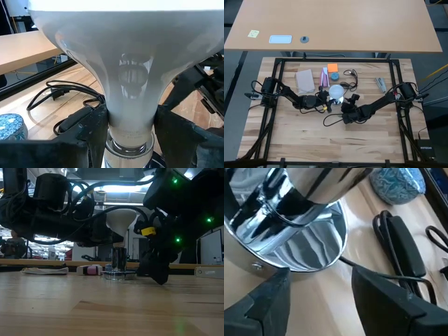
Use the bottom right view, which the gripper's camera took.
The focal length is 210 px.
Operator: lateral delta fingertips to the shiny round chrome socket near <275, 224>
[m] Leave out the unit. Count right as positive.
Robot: -0.027
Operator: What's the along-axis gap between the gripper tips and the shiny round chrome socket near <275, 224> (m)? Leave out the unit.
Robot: 0.009
